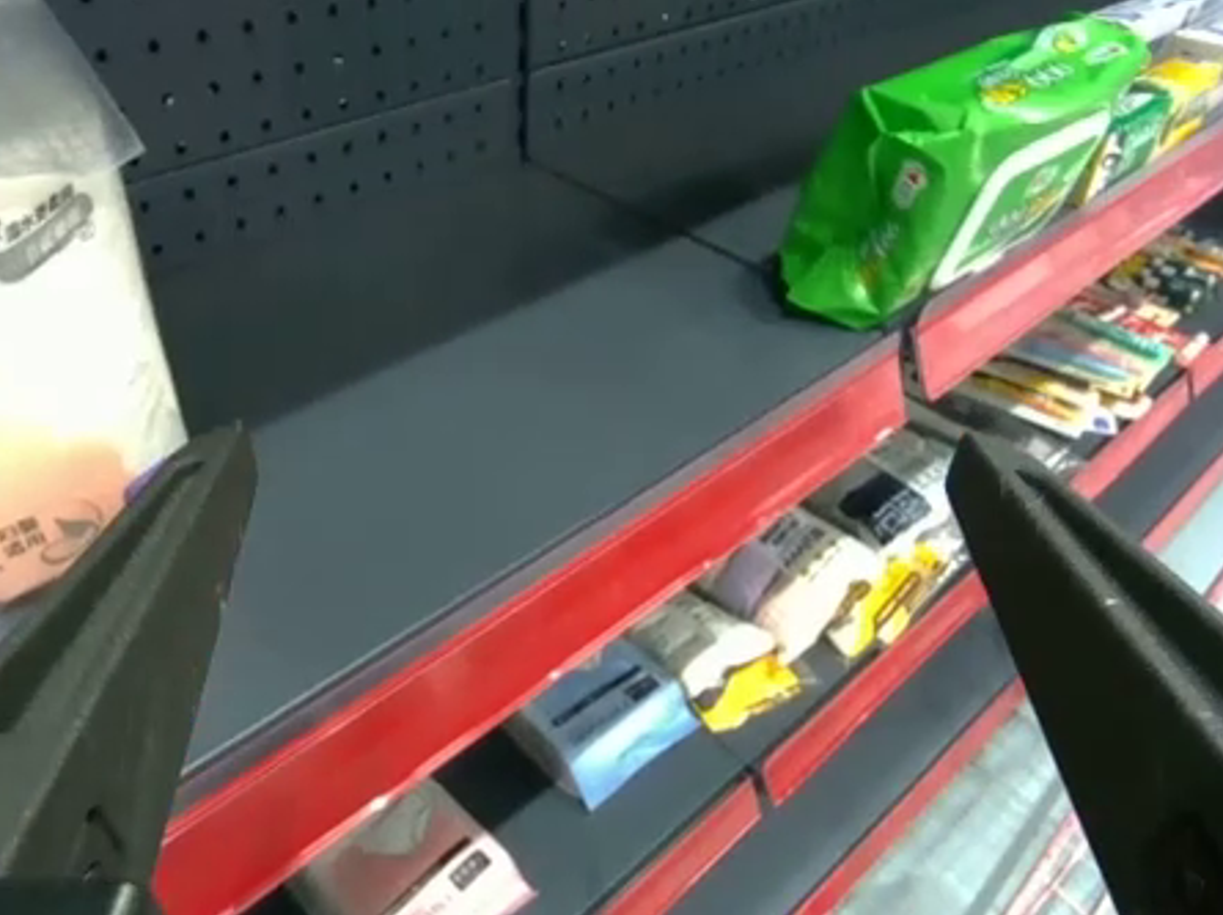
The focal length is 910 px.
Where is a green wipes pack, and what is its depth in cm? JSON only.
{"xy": [982, 157], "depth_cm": 39.4}
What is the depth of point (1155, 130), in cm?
59.2
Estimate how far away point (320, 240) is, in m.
0.55
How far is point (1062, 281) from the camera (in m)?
0.54
